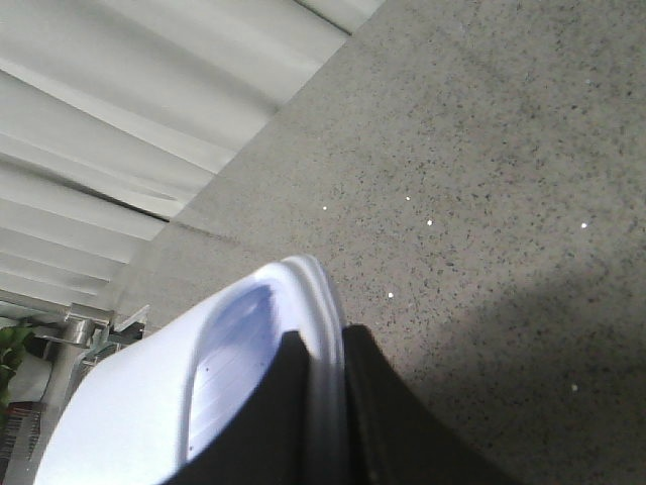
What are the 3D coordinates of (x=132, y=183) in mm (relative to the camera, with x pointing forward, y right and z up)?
(893, -349, 88)

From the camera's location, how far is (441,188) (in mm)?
366

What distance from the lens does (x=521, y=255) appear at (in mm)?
289

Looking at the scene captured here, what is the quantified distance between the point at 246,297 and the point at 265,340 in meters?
0.02

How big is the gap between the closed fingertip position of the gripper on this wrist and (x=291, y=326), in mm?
14

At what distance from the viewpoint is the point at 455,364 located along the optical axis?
0.987 ft

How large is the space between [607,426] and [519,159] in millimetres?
163

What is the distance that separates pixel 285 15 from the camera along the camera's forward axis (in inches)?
23.05

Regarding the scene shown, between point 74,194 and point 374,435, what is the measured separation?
1.00m

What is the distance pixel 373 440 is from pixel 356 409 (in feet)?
0.04

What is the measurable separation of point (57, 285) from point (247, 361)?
4.409ft

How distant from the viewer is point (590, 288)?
0.25m

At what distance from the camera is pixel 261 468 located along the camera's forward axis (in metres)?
0.06

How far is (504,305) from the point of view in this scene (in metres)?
0.29

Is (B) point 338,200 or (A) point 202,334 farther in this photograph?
(B) point 338,200

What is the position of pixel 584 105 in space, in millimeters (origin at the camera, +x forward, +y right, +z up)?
(289, 150, 73)

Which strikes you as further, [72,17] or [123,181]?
[123,181]

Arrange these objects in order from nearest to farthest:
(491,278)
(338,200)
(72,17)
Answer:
(491,278) → (338,200) → (72,17)

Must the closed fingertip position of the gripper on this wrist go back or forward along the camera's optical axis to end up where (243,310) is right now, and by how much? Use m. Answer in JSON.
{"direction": "forward", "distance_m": 0.044}

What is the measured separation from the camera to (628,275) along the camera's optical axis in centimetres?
23.7

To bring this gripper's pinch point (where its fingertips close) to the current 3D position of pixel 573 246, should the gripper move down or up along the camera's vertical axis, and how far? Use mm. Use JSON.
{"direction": "up", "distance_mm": 24}

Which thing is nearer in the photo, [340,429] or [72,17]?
[340,429]

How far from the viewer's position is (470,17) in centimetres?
40.9

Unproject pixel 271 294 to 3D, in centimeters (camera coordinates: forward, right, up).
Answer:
(14.9, -1.7, -1.9)

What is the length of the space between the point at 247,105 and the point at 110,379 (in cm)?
60.9

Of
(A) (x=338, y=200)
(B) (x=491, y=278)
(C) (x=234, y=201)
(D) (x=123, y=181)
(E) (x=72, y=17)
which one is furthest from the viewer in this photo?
(D) (x=123, y=181)

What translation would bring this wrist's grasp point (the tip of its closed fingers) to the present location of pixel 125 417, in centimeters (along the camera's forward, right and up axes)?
(4.0, -6.4, -2.7)
